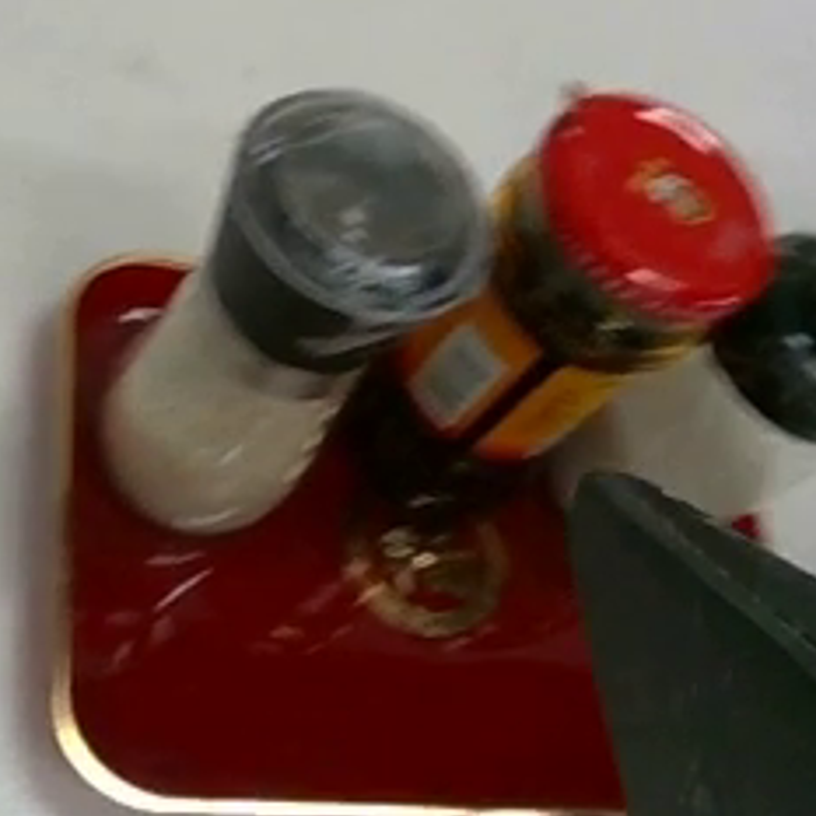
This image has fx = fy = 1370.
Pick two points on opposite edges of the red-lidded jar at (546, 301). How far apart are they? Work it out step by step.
Real size ~ 14.2 cm
Opposite edges: (361, 464), (722, 148)
Apparent size = sqrt((722 - 361)**2 + (464 - 148)**2) = 480 px
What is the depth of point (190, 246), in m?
0.456
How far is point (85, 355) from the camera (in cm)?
41.3
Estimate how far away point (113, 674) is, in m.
0.370
